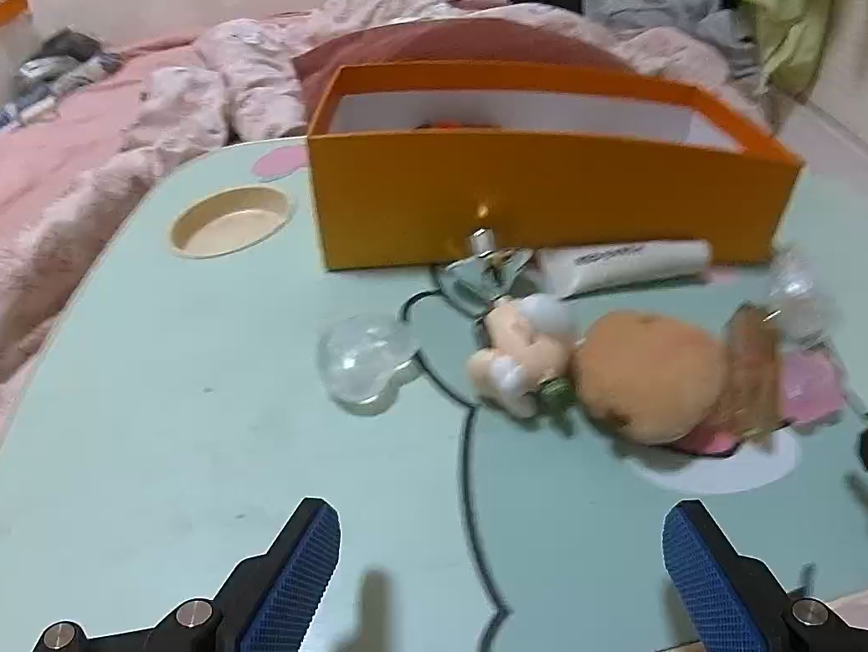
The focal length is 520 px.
Question: Considering the gripper fingers open to 4 inches, is the tan plush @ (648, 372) too wide to fit between them? Answer in JSON.
Answer: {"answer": false}

Question: Vertically in the frame, which direction is the tan plush from the white tube: down or up? Answer in JSON.
Answer: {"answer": "down"}

Question: To drag the white tube across to the orange box @ (545, 152), does it go up or down in the image? Answer in JSON.
Answer: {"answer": "up"}

